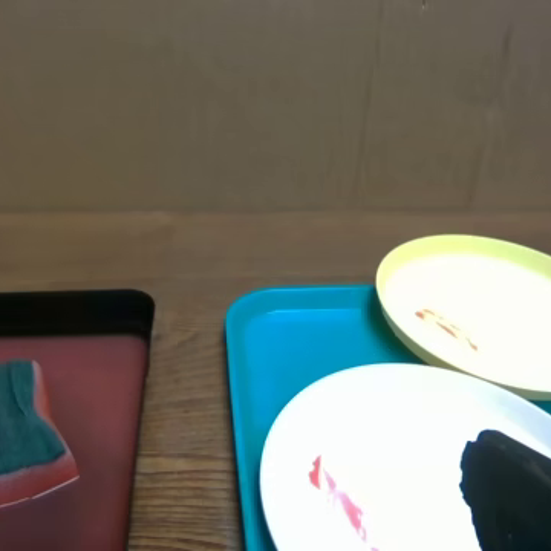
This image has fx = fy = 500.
Q: how far from the sponge seen at (3, 391) are the gripper tips right now
Reply in plain English.
A: The sponge seen at (3, 391) is located 24.6 centimeters from the end effector's fingertips.
Q: what's the forward distance to the tray seen at (306, 331) from the fingertips along the gripper's axis
Reply in plain English.
A: For the fingertips to be even with the tray seen at (306, 331), the arm must advance 26.8 centimeters.
Q: fingertips to the yellow-green plate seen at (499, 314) under 30 centimeters?
A: Nope
Q: Would you need to slide right to line up with the tray seen at (306, 331)?
A: Yep
